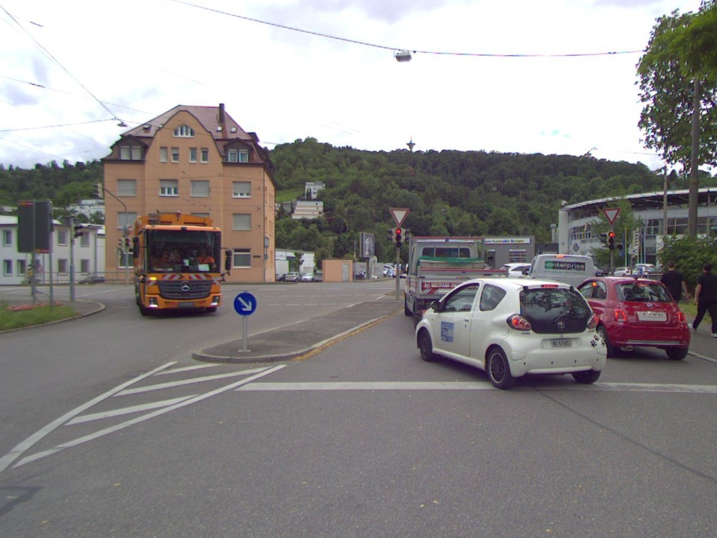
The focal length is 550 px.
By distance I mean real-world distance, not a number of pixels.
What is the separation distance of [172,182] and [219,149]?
5662 millimetres

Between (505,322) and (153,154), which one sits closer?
(505,322)

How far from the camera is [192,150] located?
56858mm

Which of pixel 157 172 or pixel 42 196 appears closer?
pixel 42 196

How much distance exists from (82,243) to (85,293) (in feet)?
163

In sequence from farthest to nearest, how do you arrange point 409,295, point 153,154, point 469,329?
point 153,154 → point 409,295 → point 469,329

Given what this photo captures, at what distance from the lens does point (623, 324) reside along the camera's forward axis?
9696 mm

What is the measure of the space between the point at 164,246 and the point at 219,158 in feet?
131

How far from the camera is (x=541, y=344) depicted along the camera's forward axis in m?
7.00

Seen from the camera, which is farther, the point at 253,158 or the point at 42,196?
the point at 253,158

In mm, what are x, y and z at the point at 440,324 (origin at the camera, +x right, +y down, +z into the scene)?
(1328, 853, 8760)

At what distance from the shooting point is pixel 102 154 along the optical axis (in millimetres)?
56414

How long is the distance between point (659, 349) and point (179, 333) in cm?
1035

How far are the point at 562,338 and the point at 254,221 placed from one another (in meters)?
52.4

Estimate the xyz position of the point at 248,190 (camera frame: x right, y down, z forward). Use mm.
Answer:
(-11184, -7693, 57557)

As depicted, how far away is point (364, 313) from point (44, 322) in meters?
9.14

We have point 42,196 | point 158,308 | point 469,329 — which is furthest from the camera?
point 158,308

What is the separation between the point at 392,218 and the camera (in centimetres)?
2377

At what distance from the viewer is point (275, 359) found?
30.8 feet

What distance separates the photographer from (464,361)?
26.5ft

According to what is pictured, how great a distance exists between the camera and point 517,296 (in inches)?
286

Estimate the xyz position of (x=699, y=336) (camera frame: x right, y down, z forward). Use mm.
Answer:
(7765, 1477, 11982)

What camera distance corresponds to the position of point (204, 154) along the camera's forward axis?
56.9 m
